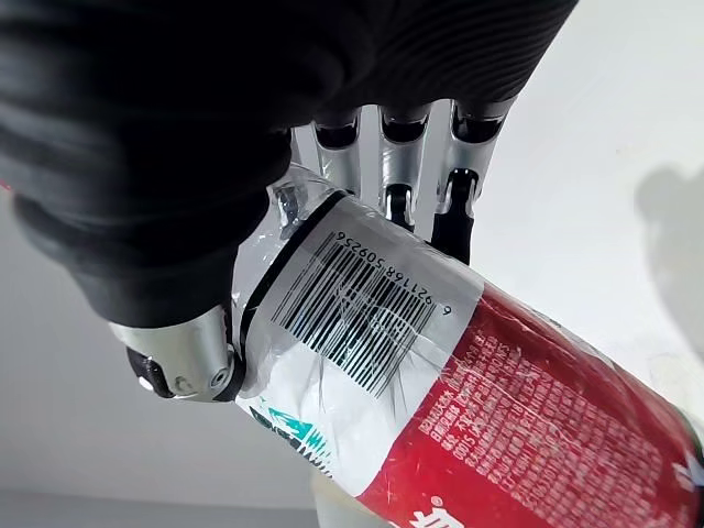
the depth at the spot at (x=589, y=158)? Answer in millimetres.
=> 220
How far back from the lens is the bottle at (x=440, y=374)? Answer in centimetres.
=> 7.9
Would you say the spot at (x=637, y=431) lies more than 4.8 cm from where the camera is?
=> yes
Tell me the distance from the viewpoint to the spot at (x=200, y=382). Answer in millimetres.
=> 80
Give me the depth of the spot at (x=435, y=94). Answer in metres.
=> 0.074
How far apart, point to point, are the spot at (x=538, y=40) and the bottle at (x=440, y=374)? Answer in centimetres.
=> 7.1
